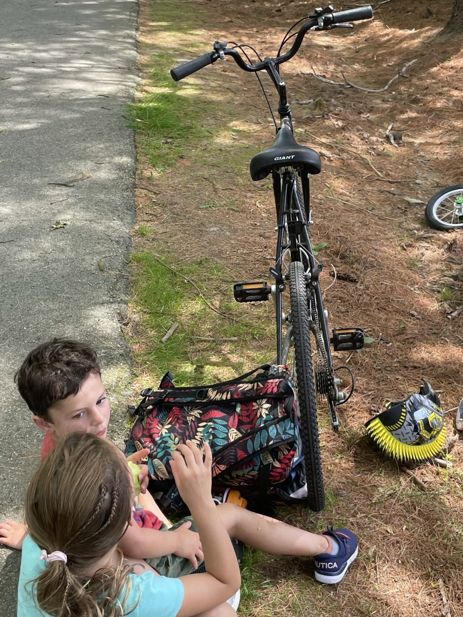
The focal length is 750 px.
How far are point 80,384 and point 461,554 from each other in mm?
1546

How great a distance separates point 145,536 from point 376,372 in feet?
6.55

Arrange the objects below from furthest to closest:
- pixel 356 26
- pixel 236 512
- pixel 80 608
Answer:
1. pixel 356 26
2. pixel 236 512
3. pixel 80 608

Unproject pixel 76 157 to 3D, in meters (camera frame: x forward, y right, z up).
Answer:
(6.03, -1.25, 1.23)

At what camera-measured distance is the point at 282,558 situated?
2.74m

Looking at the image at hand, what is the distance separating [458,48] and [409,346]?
226 inches

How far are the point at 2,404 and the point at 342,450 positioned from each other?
153cm

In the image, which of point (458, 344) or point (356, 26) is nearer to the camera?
point (458, 344)

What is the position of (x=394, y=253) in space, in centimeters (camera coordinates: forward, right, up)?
(500, 109, 37)

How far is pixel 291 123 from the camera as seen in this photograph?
122 inches

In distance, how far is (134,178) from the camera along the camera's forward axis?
227 inches

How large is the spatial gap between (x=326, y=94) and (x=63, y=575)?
736 centimetres

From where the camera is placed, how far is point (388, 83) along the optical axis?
8472mm

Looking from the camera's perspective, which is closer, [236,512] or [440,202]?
[236,512]

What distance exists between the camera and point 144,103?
7342mm

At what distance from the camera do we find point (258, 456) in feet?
8.91

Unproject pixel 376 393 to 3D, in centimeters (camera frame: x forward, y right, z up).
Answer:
(364, 71, -42)

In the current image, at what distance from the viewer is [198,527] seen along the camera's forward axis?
1.96m

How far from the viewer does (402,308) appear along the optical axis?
4.39 meters

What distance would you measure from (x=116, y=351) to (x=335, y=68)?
6.69 metres

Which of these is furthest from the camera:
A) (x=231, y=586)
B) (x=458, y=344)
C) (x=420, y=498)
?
(x=458, y=344)

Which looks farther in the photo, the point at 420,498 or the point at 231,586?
the point at 420,498

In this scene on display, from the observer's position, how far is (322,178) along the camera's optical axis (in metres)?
6.07
